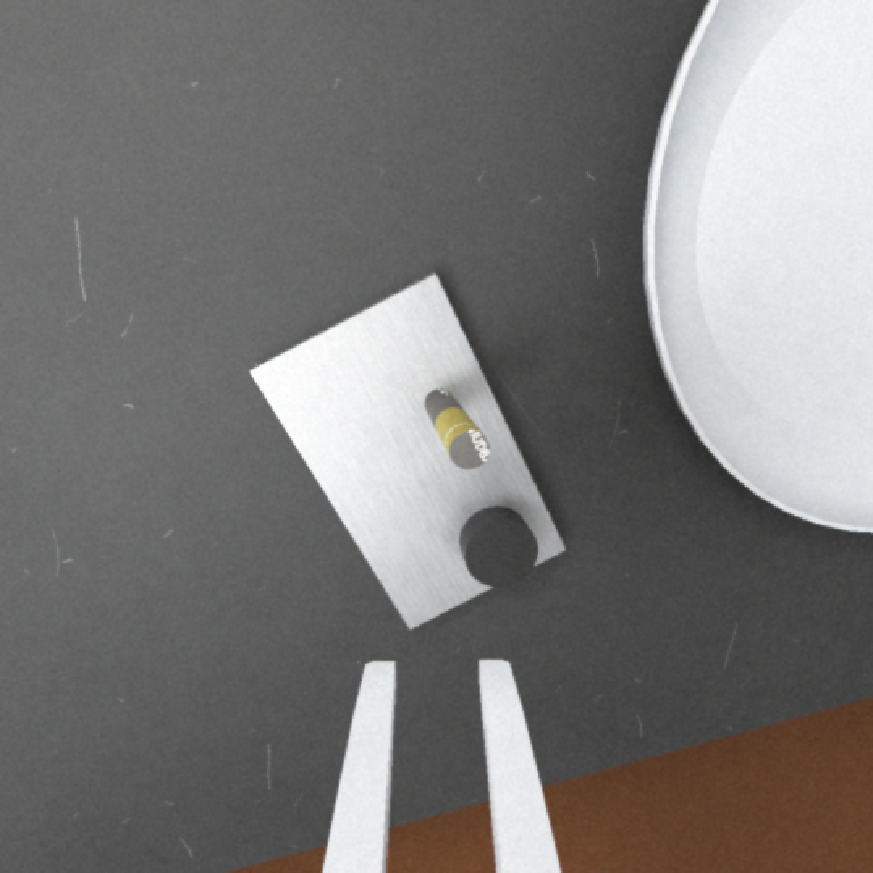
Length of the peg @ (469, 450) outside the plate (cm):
5.9
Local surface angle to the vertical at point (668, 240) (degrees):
60
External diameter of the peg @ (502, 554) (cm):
3.1
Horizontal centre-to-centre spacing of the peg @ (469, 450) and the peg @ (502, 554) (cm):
6.5
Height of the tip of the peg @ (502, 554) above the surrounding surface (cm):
1.3
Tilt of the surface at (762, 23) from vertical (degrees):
65
